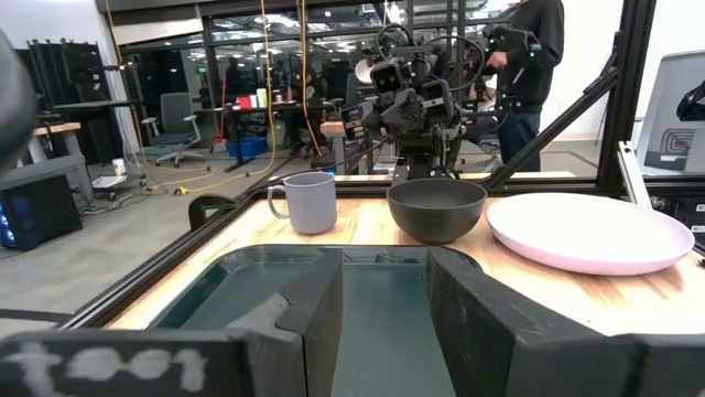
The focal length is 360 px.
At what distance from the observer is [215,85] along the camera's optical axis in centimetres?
469.4

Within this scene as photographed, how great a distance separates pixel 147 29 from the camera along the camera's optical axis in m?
4.648

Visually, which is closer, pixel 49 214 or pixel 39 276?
pixel 39 276

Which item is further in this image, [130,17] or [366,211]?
[130,17]

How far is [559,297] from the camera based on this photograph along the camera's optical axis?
409 mm

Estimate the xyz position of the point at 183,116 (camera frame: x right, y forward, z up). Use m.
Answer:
(-2.319, 4.787, 1.158)

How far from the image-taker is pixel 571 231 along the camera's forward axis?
57.2 centimetres

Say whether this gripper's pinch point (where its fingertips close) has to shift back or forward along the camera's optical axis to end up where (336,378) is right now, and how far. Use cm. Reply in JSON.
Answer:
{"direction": "forward", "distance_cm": 20.3}

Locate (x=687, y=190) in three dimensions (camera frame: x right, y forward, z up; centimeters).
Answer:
(64.5, 68.5, 2.3)

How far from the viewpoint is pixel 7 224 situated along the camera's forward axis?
9.411 ft

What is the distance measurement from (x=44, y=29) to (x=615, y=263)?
246.59 inches

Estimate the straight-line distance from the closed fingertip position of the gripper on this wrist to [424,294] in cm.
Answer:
33.3

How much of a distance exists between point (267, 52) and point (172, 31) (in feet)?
4.672

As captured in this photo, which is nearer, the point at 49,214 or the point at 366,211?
the point at 366,211

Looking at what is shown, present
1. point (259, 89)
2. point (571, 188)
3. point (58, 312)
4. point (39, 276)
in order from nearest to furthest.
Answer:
1. point (571, 188)
2. point (58, 312)
3. point (39, 276)
4. point (259, 89)

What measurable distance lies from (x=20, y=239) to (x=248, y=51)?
3104mm

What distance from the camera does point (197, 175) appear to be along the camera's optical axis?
4.534m

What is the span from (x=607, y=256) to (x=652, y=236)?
9.0 centimetres

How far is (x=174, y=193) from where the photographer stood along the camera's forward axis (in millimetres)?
4131

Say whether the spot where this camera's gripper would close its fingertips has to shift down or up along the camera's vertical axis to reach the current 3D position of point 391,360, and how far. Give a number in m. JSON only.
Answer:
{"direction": "down", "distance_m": 0.127}

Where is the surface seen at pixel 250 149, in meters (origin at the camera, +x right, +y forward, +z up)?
(-1.391, 4.737, 0.702)

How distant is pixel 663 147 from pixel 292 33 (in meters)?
3.873

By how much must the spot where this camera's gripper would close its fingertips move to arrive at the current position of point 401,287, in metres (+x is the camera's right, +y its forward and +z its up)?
(0.047, 0.330, -0.085)

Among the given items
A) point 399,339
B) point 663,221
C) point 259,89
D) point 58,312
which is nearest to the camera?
point 399,339

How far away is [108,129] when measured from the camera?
15.252 ft

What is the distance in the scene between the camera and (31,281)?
2.438 metres

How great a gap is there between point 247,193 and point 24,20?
5.730 metres
